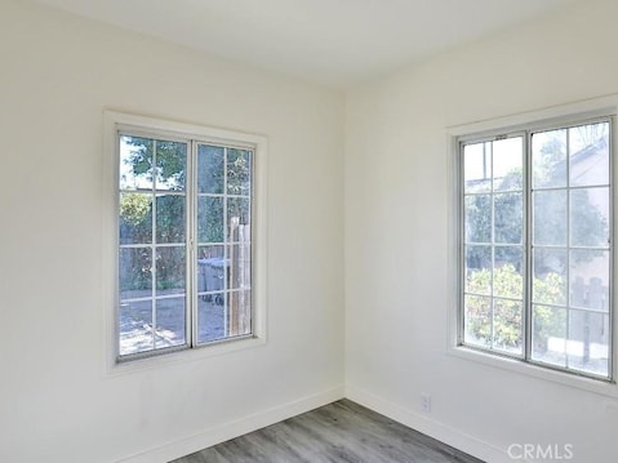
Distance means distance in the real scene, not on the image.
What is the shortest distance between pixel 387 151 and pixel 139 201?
1.91 metres

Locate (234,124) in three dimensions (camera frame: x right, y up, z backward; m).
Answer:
(-0.55, 0.80, -3.17)

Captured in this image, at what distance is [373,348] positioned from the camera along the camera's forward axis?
11.7 feet

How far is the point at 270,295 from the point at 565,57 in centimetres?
257

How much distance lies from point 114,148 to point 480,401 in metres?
2.87

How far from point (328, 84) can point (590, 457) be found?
322cm

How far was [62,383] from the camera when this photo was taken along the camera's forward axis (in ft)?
8.17

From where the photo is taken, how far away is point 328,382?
3741 millimetres

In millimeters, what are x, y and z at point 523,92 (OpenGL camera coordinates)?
(1336, 867, -2514)

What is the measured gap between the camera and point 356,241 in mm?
3734

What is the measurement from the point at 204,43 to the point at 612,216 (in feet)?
8.98

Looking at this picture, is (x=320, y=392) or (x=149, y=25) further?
(x=320, y=392)

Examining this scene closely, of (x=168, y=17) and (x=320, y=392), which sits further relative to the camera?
(x=320, y=392)

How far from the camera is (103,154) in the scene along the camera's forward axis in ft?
8.63

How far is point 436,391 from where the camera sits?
3.00m

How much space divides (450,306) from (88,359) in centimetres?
235

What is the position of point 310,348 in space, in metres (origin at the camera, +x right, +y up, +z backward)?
(0.02, -1.01, -3.62)

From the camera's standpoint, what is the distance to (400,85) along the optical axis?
10.9 ft

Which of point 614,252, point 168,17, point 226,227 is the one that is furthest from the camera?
point 226,227

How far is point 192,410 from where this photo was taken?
2945 mm

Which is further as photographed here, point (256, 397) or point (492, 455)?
point (256, 397)

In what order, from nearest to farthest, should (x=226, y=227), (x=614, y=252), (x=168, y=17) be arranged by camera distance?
(x=614, y=252) → (x=168, y=17) → (x=226, y=227)

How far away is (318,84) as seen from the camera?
3.64m
